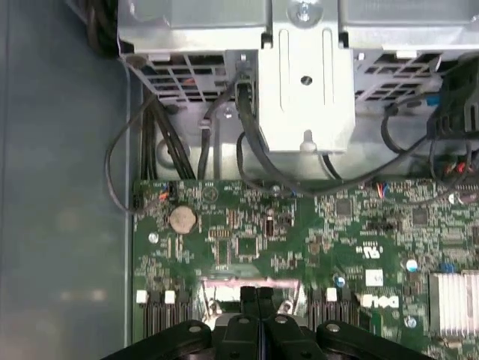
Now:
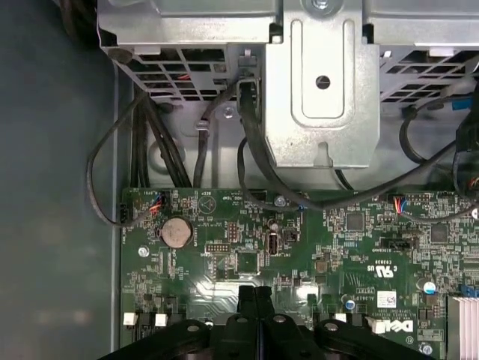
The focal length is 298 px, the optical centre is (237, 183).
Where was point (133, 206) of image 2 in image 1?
[144, 197]
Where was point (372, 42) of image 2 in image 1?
[347, 47]
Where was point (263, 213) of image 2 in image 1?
[260, 201]
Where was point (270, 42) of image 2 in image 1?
[262, 48]
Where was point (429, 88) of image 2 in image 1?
[404, 86]
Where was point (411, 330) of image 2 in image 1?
[397, 305]
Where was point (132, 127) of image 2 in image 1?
[141, 127]
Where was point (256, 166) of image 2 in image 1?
[254, 159]
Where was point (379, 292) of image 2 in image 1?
[367, 271]
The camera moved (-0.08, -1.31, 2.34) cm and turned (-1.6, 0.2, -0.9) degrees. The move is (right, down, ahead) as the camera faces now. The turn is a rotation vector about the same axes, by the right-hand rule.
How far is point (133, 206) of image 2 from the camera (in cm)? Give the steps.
Match in image 1: (144, 197)
Lens distortion: small
Without the rotation = (144, 197) rotated by (1.6, -0.2, 0.9) degrees = (143, 187)
Parallax in y = 187 - 206 = -19 px
Pixels from centre = 187 - 183 = 4 px
Depth = (focal length * move down - pixels from centre * move ahead) / parallax = (298 * (-1.31) - 4 * 2.34) / (-19) = (-390.38 - 9.36) / (-19) = -399.74 / (-19) = 21.0 cm
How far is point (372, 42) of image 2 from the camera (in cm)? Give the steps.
Match in image 1: (347, 47)
Lens distortion: small
Without the rotation = (347, 47) rotated by (1.6, -0.2, 0.9) degrees = (349, 39)
Parallax in x = 349 - 372 = -23 px
Pixels from centre = 349 - 237 = 112 px
Depth = (focal length * move right - pixels from centre * move ahead) / parallax = (298 * (-0.08) - 112 * 2.34) / (-23) = (-23.84 - 262.08) / (-23) = -285.92 / (-23) = 12.4 cm
